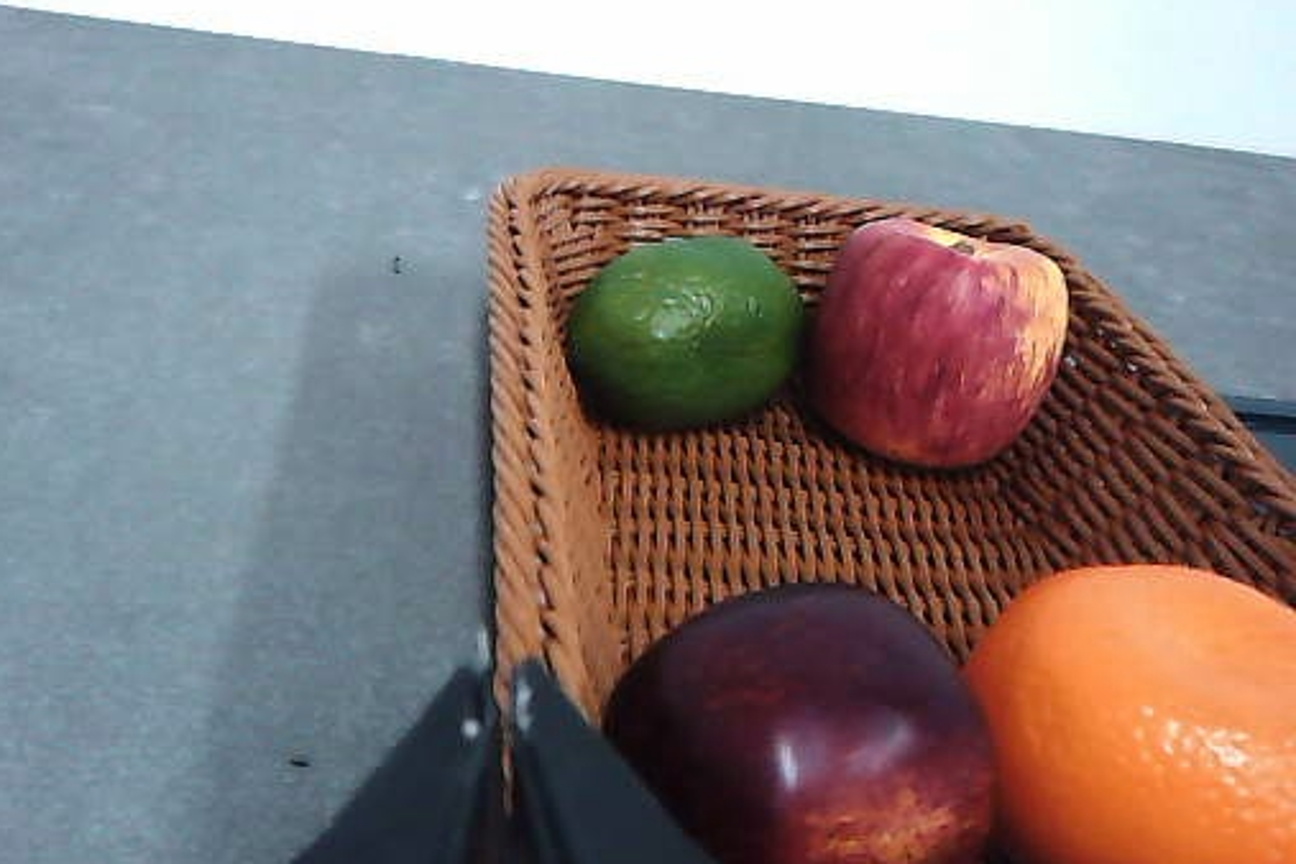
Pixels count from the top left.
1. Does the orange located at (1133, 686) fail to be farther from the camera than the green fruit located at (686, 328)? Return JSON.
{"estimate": "yes"}
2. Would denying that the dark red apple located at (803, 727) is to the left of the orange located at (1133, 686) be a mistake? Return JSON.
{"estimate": "yes"}
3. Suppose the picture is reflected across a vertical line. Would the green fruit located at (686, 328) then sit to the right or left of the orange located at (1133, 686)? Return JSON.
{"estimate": "right"}
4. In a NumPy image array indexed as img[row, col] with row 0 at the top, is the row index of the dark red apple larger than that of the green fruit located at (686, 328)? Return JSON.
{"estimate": "yes"}
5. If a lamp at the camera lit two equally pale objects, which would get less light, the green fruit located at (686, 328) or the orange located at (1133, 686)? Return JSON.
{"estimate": "the green fruit"}
